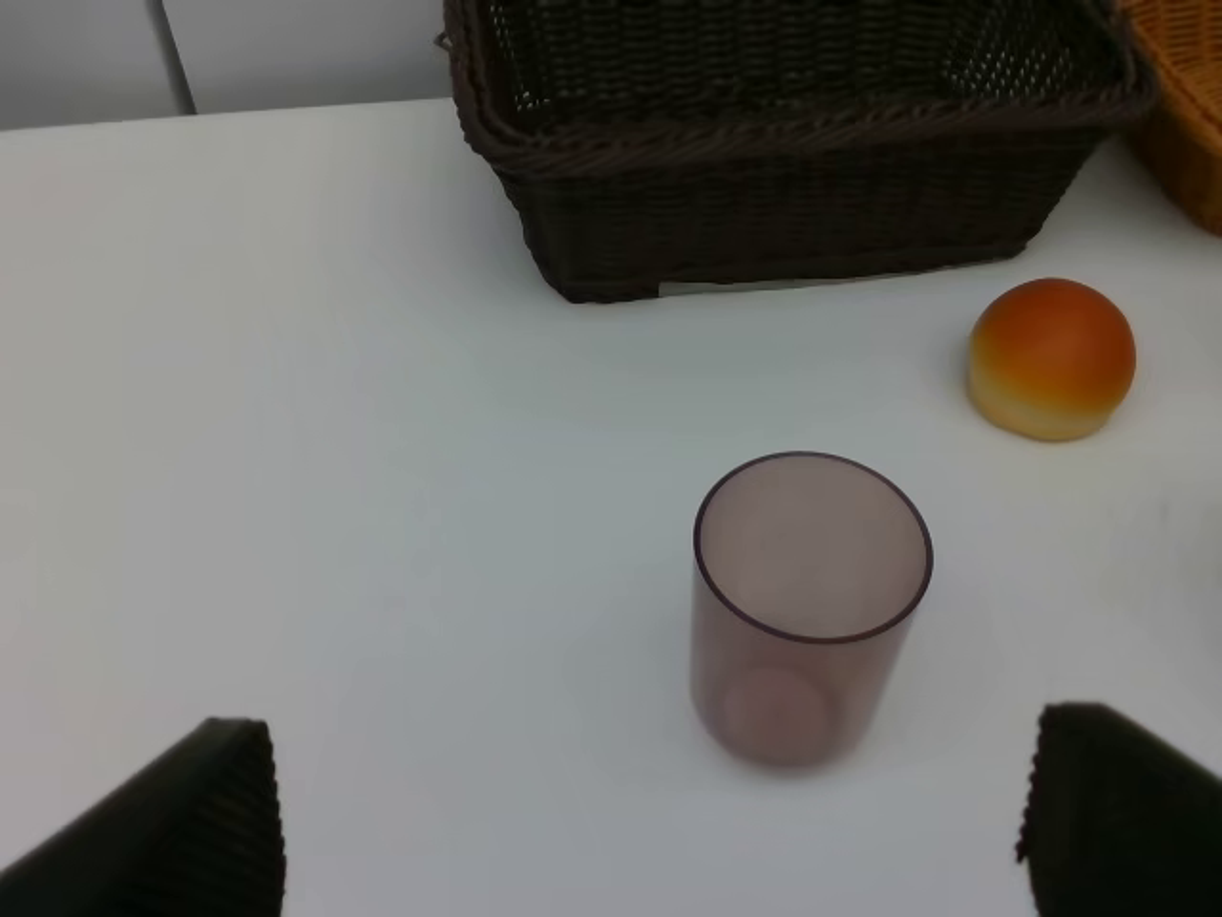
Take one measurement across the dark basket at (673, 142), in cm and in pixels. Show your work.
True size ≈ 25.3 cm
Edges: (476, 150), (1091, 150)
Size in pixels = 1091 − 476 = 615 px
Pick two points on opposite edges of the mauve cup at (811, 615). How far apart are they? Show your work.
True size ≈ 10.2 cm
Edges: (807, 764), (816, 452)
Size in pixels = √((816 − 807)² + (764 − 452)²) = 312 px
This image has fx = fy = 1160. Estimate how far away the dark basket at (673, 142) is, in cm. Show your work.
Depth = focal length × true size / size in pixels = 1160 × 25.3 / 615 = 47.7 cm
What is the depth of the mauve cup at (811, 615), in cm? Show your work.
Depth = focal length × true size / size in pixels = 1160 × 10.2 / 312 = 37.9 cm
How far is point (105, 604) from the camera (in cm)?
43.3
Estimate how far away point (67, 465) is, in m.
0.476
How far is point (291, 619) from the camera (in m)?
0.429
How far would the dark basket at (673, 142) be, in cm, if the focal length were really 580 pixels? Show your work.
Depth = focal length × true size / size in pixels = 580 × 25.3 / 615 = 23.9 cm
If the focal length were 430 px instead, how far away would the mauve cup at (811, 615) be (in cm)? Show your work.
Depth = focal length × true size / size in pixels = 430 × 10.2 / 312 = 14.1 cm
